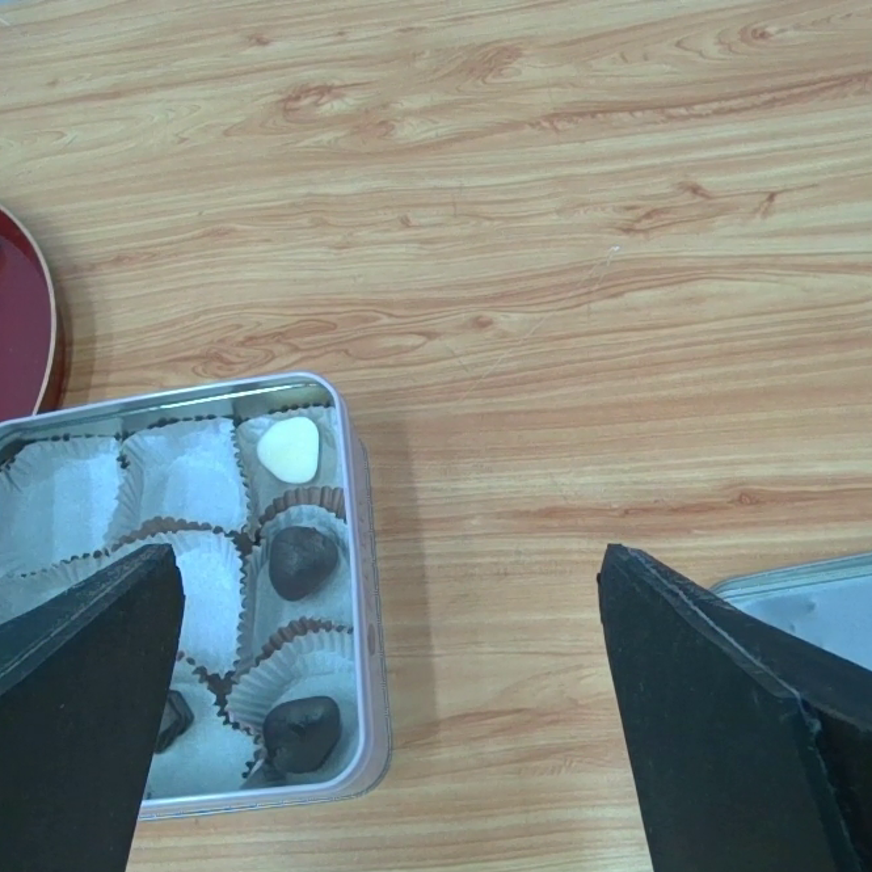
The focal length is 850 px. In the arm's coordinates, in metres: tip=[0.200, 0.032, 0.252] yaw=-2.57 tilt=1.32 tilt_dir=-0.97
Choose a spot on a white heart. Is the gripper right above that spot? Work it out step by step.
White heart: pixel (289, 447)
Where the gripper would land: (477, 744)
Offset right in the picture ≈ -0.082 m
Offset up in the picture ≈ 0.136 m
Picture right, in the arm's axes = (cos(yaw), sin(yaw)) = (cos(-2.57), sin(-2.57)) = (-0.841, -0.541)
Picture up, in the arm's axes = (-sin(yaw), cos(yaw)) = (0.541, -0.841)
Move = offset right × picture right + offset up × picture up = -0.082 × (-0.841, -0.541) + 0.136 × (0.541, -0.841) = (0.143, -0.070) m
Goal = tip + move = (0.200, 0.032) + (0.143, -0.070) = (0.343, -0.038) m
Length of the move = √(0.143² + (-0.070)²) = 0.159 m
Lined up (within 0.02 m)? 0.159 ≥ 0.02, so no
